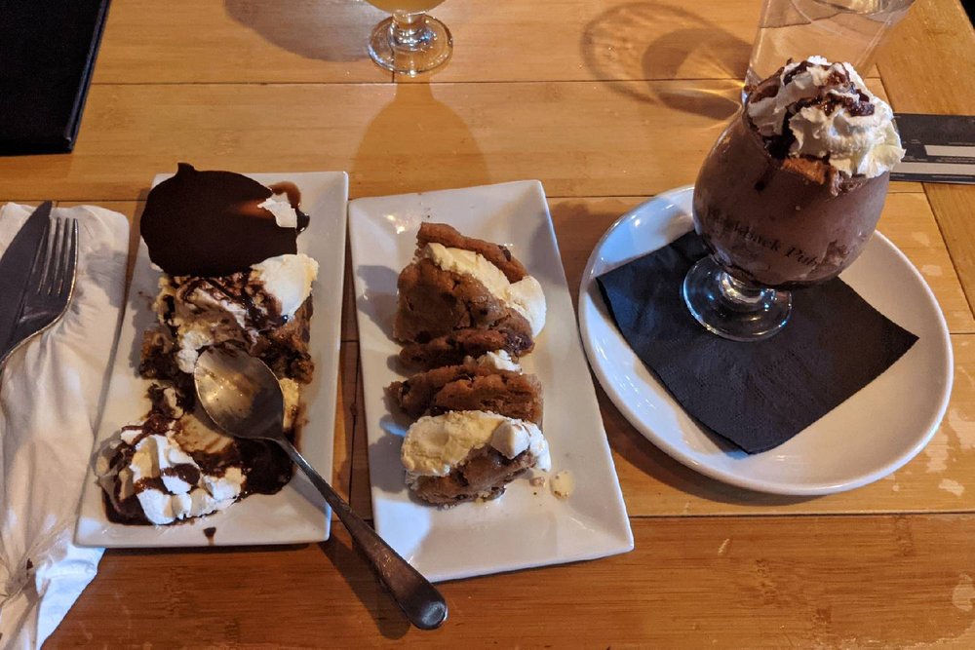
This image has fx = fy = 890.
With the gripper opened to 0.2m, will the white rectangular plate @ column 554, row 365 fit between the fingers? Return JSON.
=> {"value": true}
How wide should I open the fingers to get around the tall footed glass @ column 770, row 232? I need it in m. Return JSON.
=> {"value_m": 0.103}
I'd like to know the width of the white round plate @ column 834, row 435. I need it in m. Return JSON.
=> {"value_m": 0.205}
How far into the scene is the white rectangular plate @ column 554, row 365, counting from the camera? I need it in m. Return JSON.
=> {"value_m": 0.496}
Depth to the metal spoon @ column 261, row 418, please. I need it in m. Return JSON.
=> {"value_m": 0.469}
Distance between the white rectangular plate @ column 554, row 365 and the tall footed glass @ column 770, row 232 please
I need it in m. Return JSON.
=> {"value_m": 0.136}
